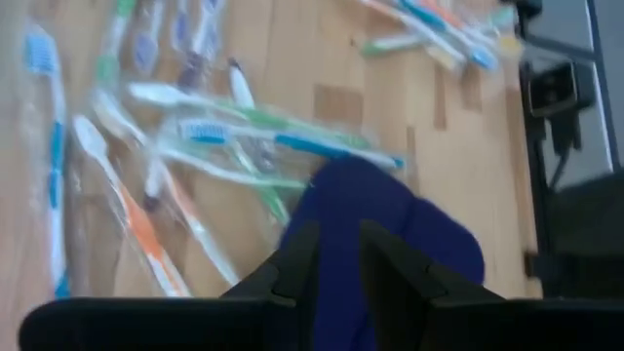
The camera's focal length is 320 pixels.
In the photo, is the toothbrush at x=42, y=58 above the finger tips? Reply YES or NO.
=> YES
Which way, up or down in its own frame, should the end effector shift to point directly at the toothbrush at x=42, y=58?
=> up
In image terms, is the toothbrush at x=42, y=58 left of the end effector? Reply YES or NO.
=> YES
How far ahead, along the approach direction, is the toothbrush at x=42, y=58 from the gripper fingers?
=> 0.141 m
